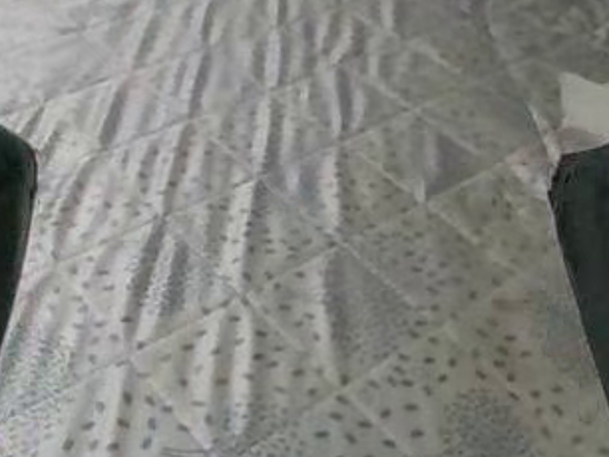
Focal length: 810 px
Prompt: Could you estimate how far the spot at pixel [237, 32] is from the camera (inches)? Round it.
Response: 34 inches.

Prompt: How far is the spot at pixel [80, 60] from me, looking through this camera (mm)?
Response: 796 millimeters.

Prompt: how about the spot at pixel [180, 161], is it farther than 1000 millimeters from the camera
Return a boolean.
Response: False

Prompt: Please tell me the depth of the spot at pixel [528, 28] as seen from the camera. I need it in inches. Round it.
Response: 37 inches.

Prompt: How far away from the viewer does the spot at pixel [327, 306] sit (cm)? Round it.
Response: 61 centimeters.

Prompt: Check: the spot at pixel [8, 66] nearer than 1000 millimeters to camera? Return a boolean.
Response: True

